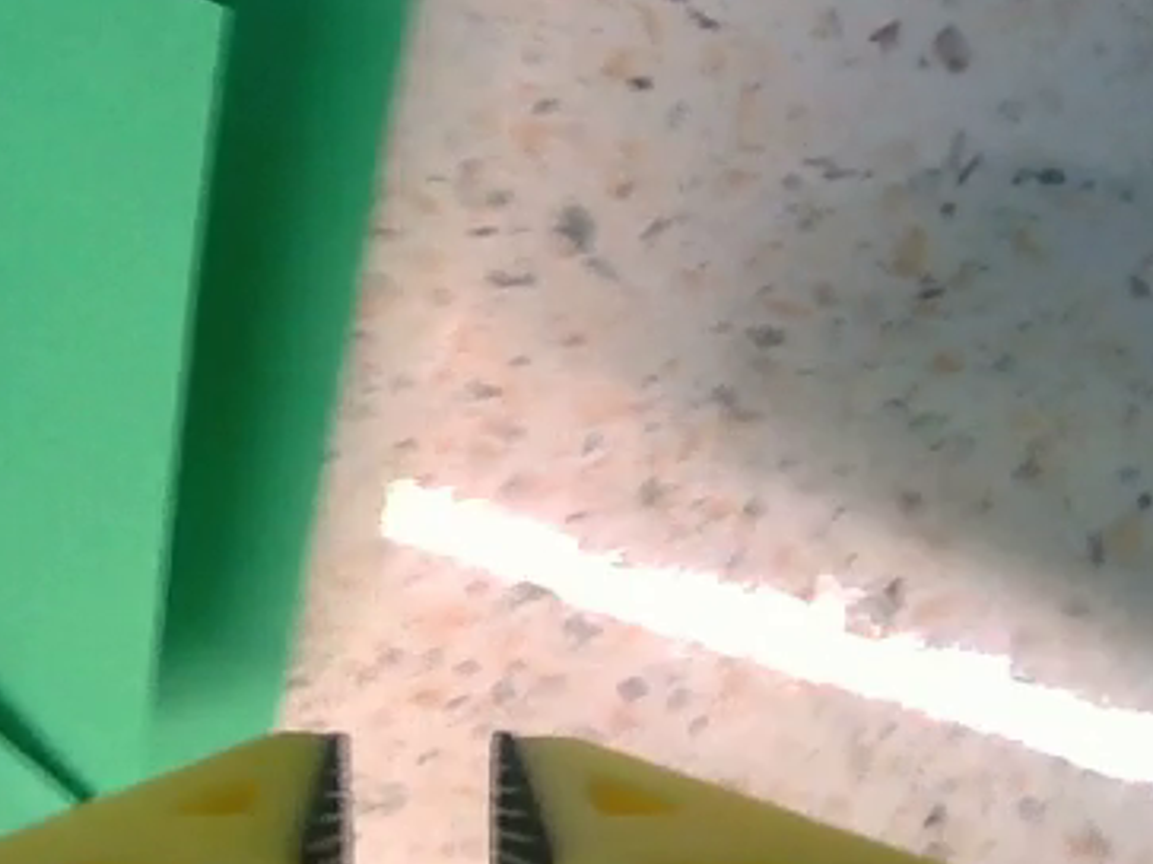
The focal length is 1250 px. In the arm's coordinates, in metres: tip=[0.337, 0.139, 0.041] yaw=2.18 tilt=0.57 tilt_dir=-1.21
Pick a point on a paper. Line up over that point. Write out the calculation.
Paper: pixel (93, 96)
Where the gripper would land: (620, 580)
Offset right in the image ≈ -0.052 m
Offset up in the image ≈ 0.046 m
Image right, in the arm's axes = (cos(yaw), sin(yaw)) = (cos(2.18), sin(2.18)) = (-0.572, 0.820)
Image up, in the arm's axes = (-sin(yaw), cos(yaw)) = (-0.820, -0.572)
Move = offset right * image right + offset up * image up = -0.052 * (-0.572, 0.820) + 0.046 * (-0.820, -0.572) = (-0.008, -0.069) m
Target = tip + move = (0.337, 0.139) + (-0.008, -0.069) = (0.329, 0.070) m
Length of the move = sqrt((-0.008)^2 + (-0.069)^2) = 0.069 m
Lined up before moving (within 0.02 m)? 0.069 >= 0.02, so no
